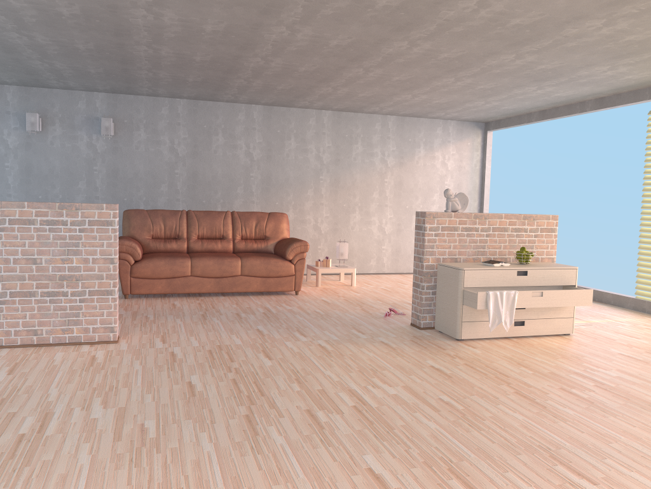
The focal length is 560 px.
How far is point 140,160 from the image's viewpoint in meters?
7.69

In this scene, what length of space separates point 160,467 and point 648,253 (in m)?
5.81

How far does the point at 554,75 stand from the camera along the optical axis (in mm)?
5755

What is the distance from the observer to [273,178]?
825 centimetres

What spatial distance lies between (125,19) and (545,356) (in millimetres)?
4108

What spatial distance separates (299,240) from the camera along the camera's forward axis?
6.67 metres

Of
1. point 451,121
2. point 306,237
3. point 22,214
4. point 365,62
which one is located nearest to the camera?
point 22,214

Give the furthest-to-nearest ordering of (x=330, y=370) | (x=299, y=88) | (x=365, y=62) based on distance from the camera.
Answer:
(x=299, y=88), (x=365, y=62), (x=330, y=370)

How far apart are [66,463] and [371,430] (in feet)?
4.55

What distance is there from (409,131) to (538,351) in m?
5.14

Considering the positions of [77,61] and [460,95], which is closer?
[77,61]

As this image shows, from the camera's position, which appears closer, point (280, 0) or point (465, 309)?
point (280, 0)

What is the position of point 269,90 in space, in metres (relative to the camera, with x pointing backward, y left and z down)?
(-6.97, 0.69, -1.90)

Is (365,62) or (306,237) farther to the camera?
(306,237)

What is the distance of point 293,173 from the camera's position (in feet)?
27.3

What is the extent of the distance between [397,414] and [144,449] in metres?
1.29

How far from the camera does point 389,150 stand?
8754 mm

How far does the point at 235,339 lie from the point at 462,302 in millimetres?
1876

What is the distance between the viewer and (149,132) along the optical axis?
770cm

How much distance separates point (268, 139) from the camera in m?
8.18

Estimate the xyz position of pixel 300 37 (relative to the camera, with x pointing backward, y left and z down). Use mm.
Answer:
(-4668, 208, -1713)

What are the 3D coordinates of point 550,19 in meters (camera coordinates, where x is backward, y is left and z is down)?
(-4.04, -1.61, -1.61)

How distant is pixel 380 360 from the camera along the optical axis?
406 cm
